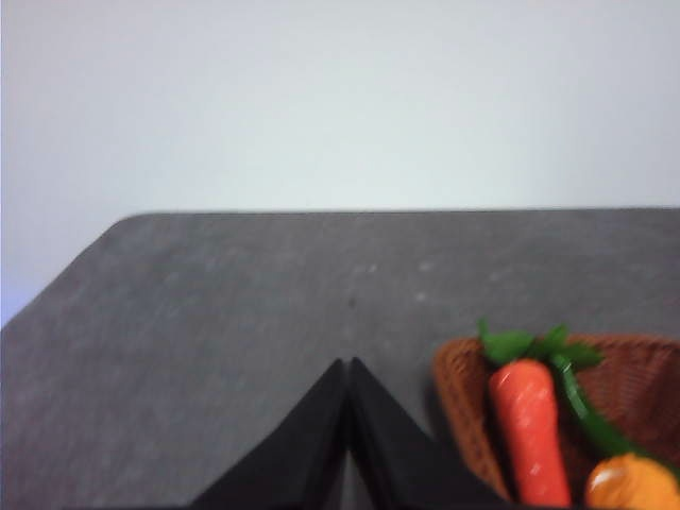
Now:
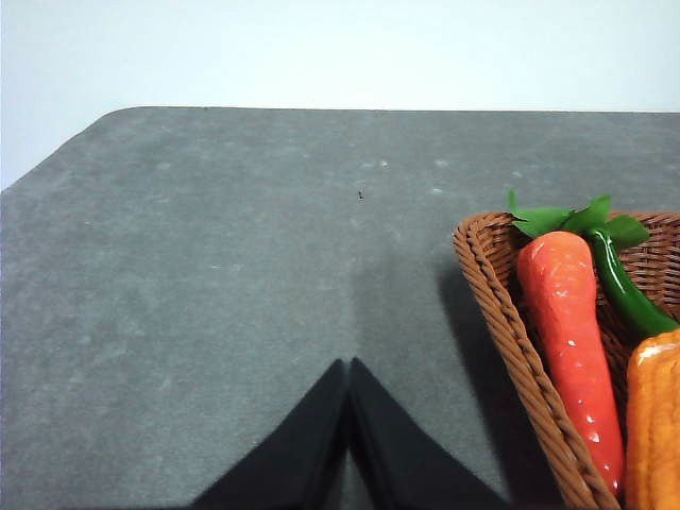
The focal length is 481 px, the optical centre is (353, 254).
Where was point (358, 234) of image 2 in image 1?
[350, 345]
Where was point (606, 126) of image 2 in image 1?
[574, 226]
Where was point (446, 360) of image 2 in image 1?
hidden
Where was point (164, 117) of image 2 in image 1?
[171, 222]
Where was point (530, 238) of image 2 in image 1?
[499, 364]
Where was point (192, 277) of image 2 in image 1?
[201, 395]
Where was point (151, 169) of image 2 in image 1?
[161, 280]
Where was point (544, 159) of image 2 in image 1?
[518, 262]
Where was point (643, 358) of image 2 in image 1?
[595, 484]
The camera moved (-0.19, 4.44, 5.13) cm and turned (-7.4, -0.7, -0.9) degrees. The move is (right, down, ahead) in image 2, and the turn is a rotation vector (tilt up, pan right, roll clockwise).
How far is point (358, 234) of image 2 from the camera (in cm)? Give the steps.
Same point in image 1: (350, 345)
Lens distortion: small
With the camera's turn undone = (350, 345) rotated by (7.4, 0.7, 0.9) degrees = (355, 282)
Shift in y = 282 − 234 = 48 px
Pixels from centre = 282 − 254 = 28 px
Depth = (focal length × move down − pixels from centre × move ahead) ÷ shift = (481 × 4.44 − 28 × 5.13) ÷ 48 = (2135.64 − 143.64) ÷ 48 = 1992 ÷ 48 = 41.5 cm
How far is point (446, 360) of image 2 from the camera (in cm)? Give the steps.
Same point in image 1: hidden, so can't triangulate
Depth by eye ≈ 29.6 cm
